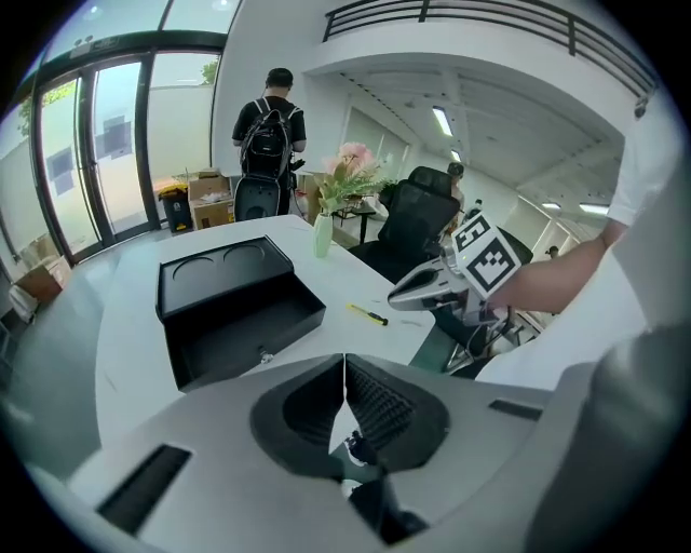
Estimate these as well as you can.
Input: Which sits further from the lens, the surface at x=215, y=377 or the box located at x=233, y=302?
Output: the box located at x=233, y=302
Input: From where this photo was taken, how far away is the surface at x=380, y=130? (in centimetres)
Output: about 329.4 cm
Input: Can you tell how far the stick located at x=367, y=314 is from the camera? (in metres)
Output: about 0.354 m
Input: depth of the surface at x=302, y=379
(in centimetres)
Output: about 6.6 cm
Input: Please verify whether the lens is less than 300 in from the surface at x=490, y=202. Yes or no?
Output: yes
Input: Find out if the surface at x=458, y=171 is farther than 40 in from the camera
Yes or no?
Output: yes
